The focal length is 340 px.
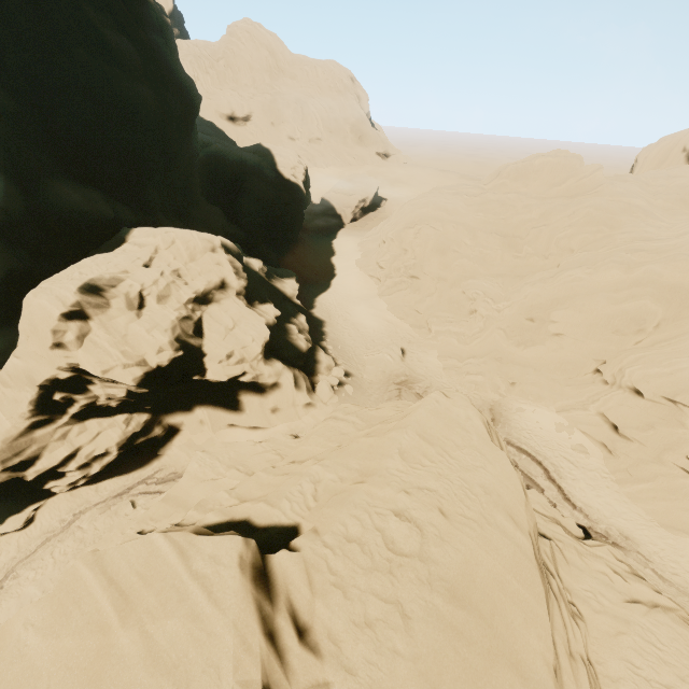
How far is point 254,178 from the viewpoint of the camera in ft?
139

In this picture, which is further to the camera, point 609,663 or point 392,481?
point 609,663

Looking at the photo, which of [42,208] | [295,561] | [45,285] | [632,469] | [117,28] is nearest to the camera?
[295,561]

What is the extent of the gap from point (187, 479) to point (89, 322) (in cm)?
889

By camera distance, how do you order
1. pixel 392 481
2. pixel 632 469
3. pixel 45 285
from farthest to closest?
pixel 632 469, pixel 45 285, pixel 392 481

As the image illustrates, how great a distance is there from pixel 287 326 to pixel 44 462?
1586cm

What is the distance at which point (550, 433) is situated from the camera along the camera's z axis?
2462 centimetres

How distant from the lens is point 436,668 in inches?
238

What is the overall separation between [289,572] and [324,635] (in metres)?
1.22

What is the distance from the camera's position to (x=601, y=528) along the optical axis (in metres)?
19.6

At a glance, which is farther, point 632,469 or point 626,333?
point 626,333

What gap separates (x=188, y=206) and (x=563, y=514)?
39.9 metres

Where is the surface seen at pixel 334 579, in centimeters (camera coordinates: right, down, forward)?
(-21, 473, 692)

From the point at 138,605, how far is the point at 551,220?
3526 centimetres

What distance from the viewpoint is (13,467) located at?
16703 mm

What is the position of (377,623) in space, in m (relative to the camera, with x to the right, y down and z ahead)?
(0.61, 5.19, 6.40)

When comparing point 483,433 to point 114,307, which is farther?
point 114,307

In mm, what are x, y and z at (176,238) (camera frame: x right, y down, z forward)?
(-10240, -6445, 20938)

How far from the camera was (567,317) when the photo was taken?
2472 cm

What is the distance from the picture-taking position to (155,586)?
19.4 feet

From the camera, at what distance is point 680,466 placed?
19.4m

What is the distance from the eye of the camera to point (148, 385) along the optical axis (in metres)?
17.9

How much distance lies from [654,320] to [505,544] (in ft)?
72.0
